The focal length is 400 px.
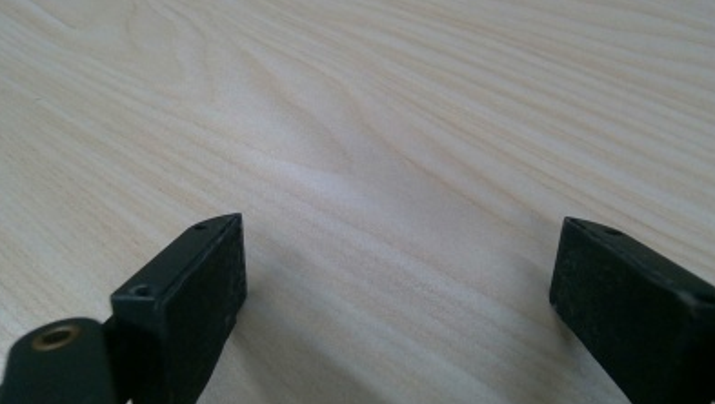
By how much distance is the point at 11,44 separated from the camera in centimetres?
15.1

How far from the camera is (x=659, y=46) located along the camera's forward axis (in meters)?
0.150

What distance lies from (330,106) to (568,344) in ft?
0.328

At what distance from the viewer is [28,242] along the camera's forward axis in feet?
0.362

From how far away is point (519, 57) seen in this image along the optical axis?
0.148 metres

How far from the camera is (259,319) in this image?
3.95 inches

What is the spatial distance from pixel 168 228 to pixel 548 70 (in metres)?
0.140

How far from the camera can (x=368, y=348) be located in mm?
97

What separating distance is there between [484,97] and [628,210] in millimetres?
57

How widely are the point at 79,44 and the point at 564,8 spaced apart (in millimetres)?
193

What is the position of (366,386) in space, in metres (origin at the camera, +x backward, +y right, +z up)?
(-0.092, 0.002, -0.044)

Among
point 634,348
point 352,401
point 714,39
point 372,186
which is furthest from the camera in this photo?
point 714,39

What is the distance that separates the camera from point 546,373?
94 mm

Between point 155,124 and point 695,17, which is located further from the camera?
point 695,17

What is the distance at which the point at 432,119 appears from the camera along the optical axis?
0.133 meters

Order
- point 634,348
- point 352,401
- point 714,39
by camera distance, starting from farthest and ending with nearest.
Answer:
point 714,39, point 352,401, point 634,348

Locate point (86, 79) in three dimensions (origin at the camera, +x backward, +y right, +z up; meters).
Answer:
(-0.142, -0.097, 0.044)

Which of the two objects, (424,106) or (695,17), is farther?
(695,17)

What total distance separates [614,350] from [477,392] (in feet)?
0.112

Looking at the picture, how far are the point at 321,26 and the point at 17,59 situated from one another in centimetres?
11.3

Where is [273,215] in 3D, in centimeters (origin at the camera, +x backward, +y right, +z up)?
(-11.5, -2.4, -0.4)

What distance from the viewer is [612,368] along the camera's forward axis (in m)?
0.069

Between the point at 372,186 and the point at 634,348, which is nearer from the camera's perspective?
the point at 634,348
